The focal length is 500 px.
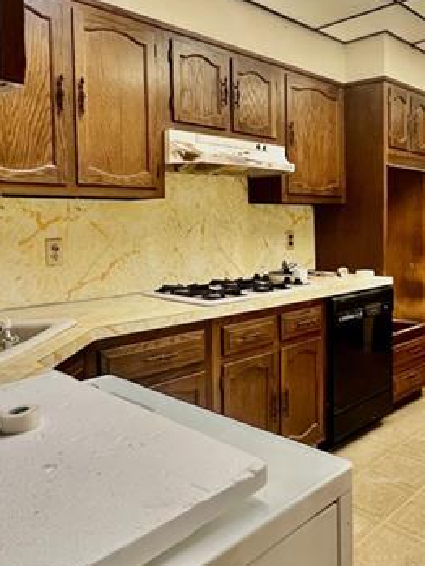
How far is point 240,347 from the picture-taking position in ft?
7.95

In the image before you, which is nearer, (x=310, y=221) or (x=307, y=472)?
(x=307, y=472)

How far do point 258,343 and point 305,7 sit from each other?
1.99m

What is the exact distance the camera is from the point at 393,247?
148 inches

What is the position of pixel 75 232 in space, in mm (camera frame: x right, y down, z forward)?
(-631, -258, 2564)

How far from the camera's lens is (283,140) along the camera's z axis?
9.87ft

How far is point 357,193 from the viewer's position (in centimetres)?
335

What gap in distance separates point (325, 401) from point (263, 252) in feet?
3.45

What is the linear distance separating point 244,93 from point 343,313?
4.54 feet

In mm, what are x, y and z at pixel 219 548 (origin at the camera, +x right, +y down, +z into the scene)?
(16, 315, 632)

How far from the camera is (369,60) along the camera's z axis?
324 centimetres

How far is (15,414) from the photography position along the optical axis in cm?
91

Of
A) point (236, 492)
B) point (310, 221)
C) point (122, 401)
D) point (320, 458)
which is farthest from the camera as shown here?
point (310, 221)

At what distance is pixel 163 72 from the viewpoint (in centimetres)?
249

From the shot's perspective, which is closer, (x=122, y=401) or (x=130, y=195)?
(x=122, y=401)

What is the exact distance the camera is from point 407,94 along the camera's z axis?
3352mm

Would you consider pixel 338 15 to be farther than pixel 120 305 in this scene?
Yes

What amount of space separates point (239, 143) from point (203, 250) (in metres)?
0.68

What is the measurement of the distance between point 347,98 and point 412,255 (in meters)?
1.29

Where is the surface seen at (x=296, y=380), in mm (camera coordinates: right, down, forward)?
(470, 510, 2691)

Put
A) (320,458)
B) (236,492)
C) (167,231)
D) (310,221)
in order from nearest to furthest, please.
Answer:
(236,492) < (320,458) < (167,231) < (310,221)

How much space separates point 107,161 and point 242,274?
48.0 inches

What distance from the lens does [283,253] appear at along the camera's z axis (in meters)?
3.47
